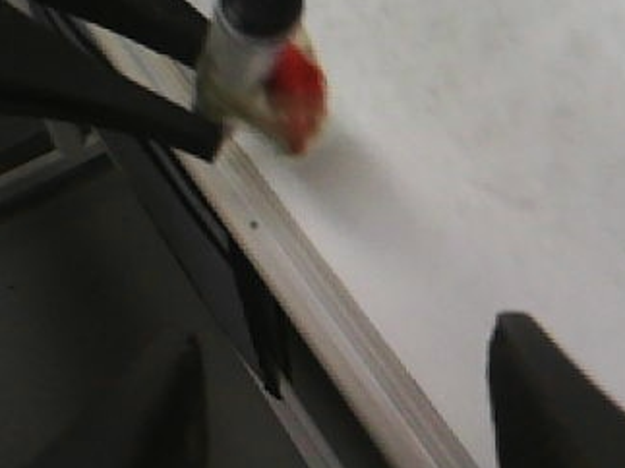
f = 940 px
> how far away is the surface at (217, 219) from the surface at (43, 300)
Around 1.09 meters.
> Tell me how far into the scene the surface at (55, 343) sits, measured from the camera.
Around 1.31 meters.
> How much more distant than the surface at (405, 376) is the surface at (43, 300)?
Roughly 1.07 meters.
